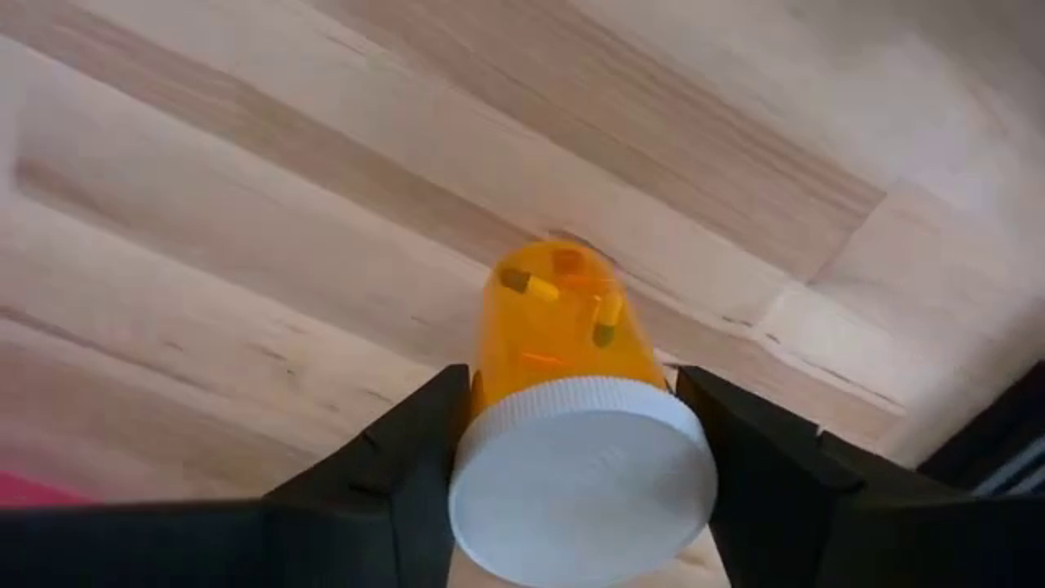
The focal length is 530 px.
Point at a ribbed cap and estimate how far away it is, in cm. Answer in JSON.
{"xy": [585, 482], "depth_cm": 8.2}
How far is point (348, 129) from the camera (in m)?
0.15
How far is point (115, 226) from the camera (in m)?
0.16
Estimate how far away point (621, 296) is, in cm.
11.8
